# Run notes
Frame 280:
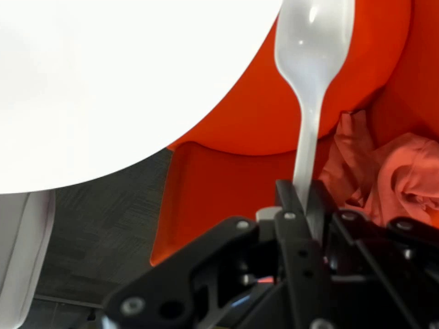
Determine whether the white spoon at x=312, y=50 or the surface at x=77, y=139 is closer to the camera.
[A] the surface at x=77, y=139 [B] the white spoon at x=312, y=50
[B]
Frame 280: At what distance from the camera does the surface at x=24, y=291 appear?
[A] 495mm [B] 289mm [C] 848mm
[C]
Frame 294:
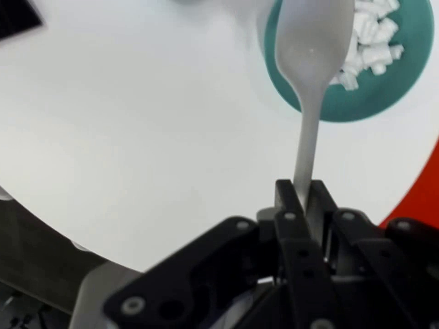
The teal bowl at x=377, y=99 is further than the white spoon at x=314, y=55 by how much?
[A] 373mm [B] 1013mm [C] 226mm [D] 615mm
[C]
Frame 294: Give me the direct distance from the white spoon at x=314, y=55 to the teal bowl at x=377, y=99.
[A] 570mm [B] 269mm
[B]
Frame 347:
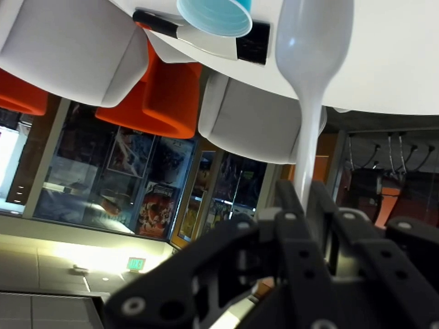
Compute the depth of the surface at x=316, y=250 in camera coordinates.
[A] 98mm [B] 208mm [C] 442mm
[A]
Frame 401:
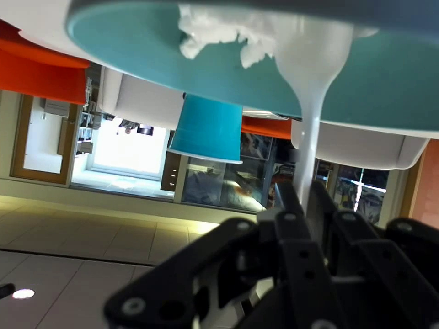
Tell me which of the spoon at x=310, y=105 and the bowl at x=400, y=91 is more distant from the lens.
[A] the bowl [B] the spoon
[A]
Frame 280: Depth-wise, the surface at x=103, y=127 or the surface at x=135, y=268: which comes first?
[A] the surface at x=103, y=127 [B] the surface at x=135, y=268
[A]
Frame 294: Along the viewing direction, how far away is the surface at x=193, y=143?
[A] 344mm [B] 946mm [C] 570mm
[C]
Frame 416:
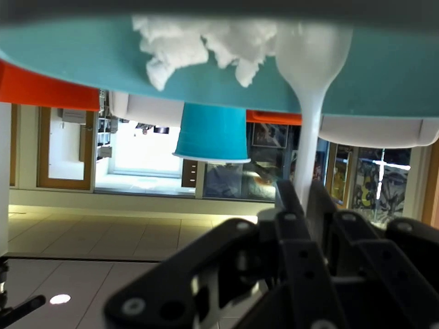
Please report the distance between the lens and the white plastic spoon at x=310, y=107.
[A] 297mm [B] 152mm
[B]
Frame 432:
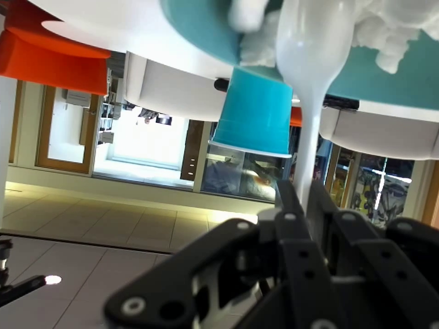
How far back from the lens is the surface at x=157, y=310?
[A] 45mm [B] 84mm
[B]
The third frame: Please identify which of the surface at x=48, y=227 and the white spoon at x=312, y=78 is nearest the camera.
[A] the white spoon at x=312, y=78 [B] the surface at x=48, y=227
[A]
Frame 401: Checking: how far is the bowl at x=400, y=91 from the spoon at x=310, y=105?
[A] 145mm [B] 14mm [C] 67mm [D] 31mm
[C]
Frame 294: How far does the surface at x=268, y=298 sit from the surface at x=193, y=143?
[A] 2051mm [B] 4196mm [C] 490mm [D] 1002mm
[C]
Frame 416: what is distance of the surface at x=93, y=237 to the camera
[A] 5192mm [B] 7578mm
[A]
